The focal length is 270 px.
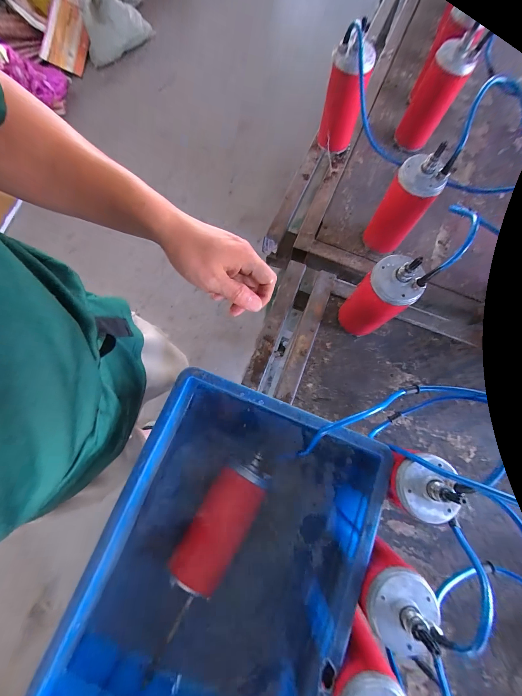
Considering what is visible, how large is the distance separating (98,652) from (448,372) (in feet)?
2.243

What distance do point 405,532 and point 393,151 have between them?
30.81 inches

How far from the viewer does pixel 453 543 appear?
453 millimetres

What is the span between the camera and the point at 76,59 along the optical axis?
1538 mm

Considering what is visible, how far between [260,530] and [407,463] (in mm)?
236

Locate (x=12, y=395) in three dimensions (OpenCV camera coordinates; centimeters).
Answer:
(-18.7, 3.6, 20.5)

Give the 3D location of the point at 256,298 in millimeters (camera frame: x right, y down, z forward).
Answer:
(-5, -58, 324)

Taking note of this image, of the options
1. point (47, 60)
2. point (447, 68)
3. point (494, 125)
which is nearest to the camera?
point (447, 68)

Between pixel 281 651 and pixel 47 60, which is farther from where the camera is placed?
pixel 47 60

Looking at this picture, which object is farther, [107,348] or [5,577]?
[5,577]

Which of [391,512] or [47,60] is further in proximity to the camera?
[47,60]

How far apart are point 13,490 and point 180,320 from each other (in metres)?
1.182

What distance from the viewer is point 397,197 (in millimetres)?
469

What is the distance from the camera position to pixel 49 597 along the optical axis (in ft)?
3.209

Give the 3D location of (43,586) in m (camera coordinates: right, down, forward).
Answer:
(-0.792, 0.869, 0.992)

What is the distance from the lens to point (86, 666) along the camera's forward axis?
333 mm

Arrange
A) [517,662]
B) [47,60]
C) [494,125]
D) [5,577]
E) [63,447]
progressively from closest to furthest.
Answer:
[63,447] < [517,662] < [494,125] < [5,577] < [47,60]

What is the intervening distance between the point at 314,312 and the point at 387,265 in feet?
0.589

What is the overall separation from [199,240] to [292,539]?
1.369 ft

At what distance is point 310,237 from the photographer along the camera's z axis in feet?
1.946

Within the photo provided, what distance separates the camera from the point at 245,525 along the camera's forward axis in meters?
0.411

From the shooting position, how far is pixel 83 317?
12.05 inches

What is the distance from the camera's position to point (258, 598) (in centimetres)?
35.9
